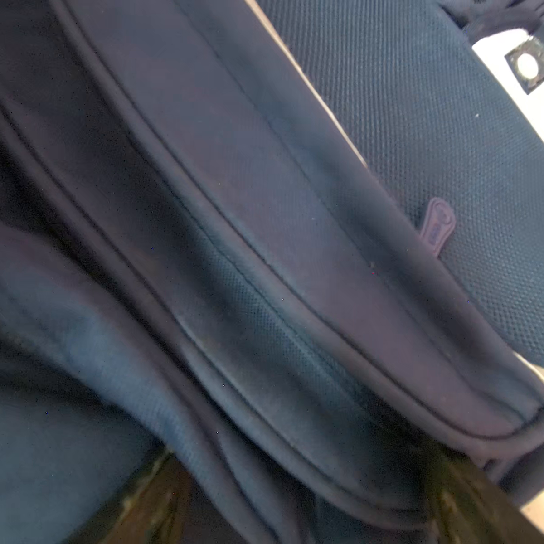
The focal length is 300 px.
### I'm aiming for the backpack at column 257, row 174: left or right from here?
Left, that's it.

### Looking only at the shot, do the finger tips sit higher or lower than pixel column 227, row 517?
In the shot, the finger tips appear higher than pixel column 227, row 517.

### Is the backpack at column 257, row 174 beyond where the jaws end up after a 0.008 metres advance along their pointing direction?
Yes.

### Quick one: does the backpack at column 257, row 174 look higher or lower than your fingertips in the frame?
The backpack at column 257, row 174 is higher in the frame.

